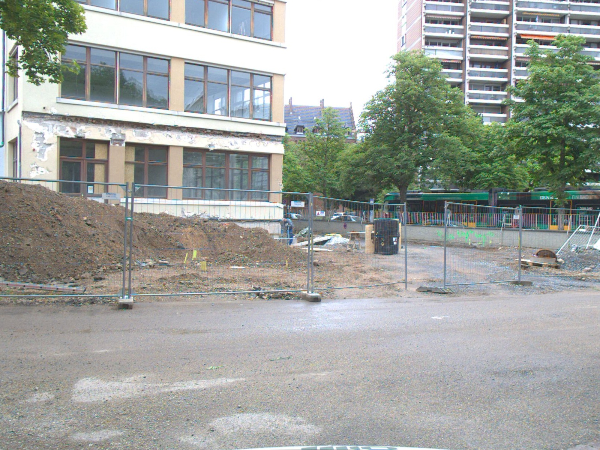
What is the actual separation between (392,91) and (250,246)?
970 inches

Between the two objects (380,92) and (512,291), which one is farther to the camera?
(380,92)

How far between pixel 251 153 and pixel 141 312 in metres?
23.8

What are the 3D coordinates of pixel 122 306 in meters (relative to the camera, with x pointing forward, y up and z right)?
(10.15, -1.29, -2.94)

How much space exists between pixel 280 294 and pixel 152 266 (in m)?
6.22

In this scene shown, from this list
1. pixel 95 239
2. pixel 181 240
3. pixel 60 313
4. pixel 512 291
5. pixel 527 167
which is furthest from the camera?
pixel 527 167

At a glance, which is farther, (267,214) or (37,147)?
(267,214)

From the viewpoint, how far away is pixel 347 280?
15.0 m

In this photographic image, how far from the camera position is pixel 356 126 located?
46.6 metres

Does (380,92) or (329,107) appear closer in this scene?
(380,92)

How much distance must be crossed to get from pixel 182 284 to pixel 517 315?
22.8ft

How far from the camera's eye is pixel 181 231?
2009 cm

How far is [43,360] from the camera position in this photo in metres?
6.51

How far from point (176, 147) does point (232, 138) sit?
317cm

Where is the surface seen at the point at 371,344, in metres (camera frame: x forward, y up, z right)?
(7.74, -1.45, 0.92)

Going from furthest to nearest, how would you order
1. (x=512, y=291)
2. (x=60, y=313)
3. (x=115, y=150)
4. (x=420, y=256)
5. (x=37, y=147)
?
(x=115, y=150), (x=37, y=147), (x=420, y=256), (x=512, y=291), (x=60, y=313)

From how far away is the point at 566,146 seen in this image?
3536cm

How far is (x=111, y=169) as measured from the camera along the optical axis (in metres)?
28.9

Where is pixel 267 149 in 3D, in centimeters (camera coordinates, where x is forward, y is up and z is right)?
(3325, 394, -177)

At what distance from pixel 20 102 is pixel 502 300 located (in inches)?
896

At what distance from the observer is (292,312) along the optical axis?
10.2m

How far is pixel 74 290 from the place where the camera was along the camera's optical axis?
37.3 ft

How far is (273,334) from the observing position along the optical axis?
835 cm
